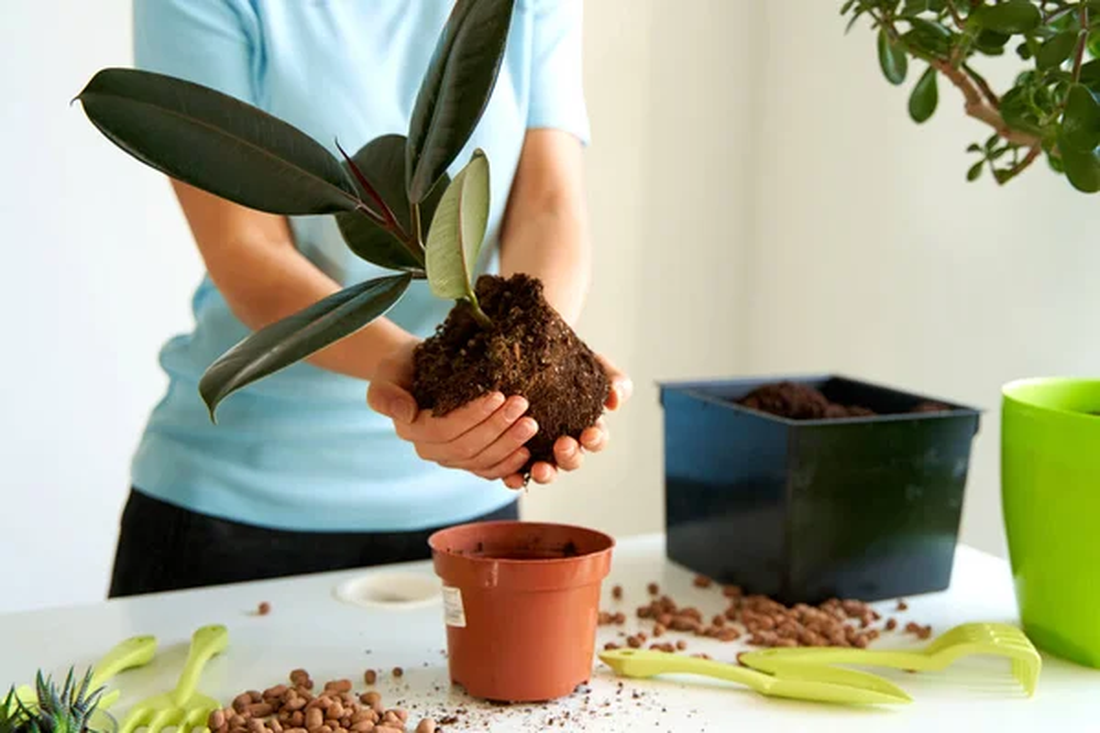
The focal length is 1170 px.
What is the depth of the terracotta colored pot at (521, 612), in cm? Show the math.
Opposite edges: (429, 544), (615, 544)
True span ~ 16.5 cm
Span in pixels = 615 - 429 = 186 px
Distance = focal length * true span / span in pixels = 1170 * 16.5 / 186 = 103.8 cm
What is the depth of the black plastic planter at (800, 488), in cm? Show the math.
Opposite edges: (663, 488), (966, 488)
True span ~ 35.3 cm
Span in pixels = 966 - 663 = 303 px
Distance = focal length * true span / span in pixels = 1170 * 35.3 / 303 = 136.3 cm
